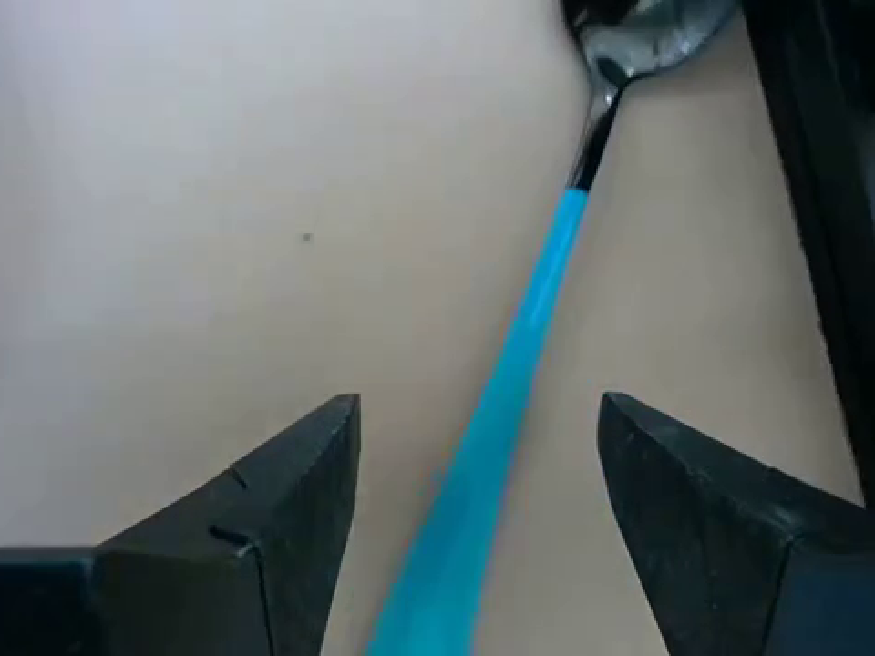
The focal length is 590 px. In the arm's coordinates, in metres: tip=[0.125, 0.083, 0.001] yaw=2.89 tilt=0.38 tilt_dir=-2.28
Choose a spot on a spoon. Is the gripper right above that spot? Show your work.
Spoon: at (637, 35)
Where the gripper would land: (469, 407)
Gap right in the picture ≈ 0.037 m
Gap up in the picture ≈ 0.084 m
Picture right, in the arm's axes = (cos(yaw), sin(yaw)) = (cos(2.89), sin(2.89)) = (-0.969, 0.249)
Picture up, in the arm's axes = (-sin(yaw), cos(yaw)) = (-0.249, -0.969)
Move = gap right × picture right + gap up × picture up = 0.037 × (-0.969, 0.249) + 0.084 × (-0.249, -0.969) = (-0.057, -0.072) m
Target = tip + move = (0.125, 0.083) + (-0.057, -0.072) = (0.068, 0.011) m
Distance to move = √((-0.057)² + (-0.072)²) = 0.092 m
Lined up (within 0.02 m)? 0.092 ≥ 0.02, so no
